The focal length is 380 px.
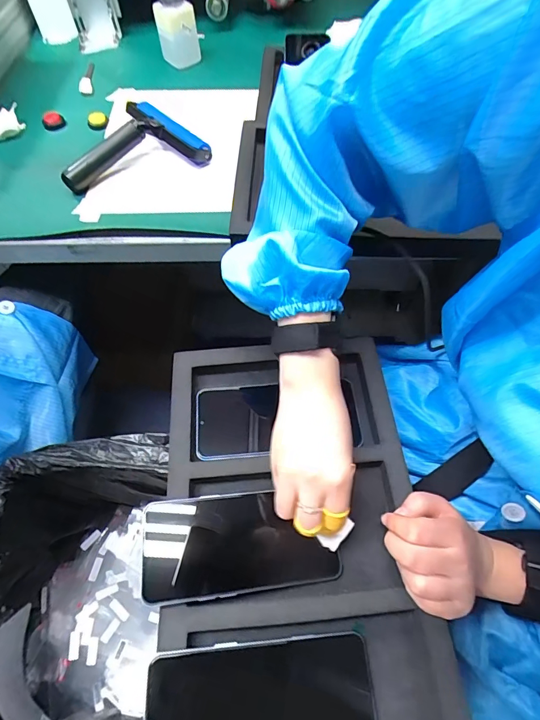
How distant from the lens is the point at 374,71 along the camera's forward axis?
23.5 cm

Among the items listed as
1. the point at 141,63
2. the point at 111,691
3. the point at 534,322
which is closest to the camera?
the point at 534,322

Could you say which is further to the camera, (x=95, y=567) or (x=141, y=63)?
(x=141, y=63)

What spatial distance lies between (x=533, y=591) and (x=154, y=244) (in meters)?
0.528

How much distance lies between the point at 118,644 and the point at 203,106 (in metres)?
0.861

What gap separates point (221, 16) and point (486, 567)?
3.546 feet

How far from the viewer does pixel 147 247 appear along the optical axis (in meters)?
0.493

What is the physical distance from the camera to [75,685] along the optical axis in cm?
49.7

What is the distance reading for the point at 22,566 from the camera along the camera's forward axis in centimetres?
46.0

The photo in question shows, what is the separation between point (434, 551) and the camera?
289 mm

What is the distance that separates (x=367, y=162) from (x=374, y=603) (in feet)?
1.133

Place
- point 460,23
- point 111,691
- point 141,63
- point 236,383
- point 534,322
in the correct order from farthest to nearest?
point 141,63, point 111,691, point 236,383, point 534,322, point 460,23

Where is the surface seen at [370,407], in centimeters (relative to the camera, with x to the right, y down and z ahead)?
(10.4, 4.9, 39.8)

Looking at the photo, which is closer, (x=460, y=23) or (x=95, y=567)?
(x=460, y=23)

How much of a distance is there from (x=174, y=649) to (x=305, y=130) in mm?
390

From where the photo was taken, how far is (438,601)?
0.941 feet

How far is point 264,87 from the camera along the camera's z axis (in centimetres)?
72.9

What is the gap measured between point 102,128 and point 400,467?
663mm

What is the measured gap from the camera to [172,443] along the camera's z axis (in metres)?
0.369

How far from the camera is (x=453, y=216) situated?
1.036 ft

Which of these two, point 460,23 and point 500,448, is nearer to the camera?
point 460,23

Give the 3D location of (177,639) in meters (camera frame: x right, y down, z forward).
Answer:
(-0.070, 0.213, 0.292)

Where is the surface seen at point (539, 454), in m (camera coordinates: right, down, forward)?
(0.187, 0.066, 0.266)
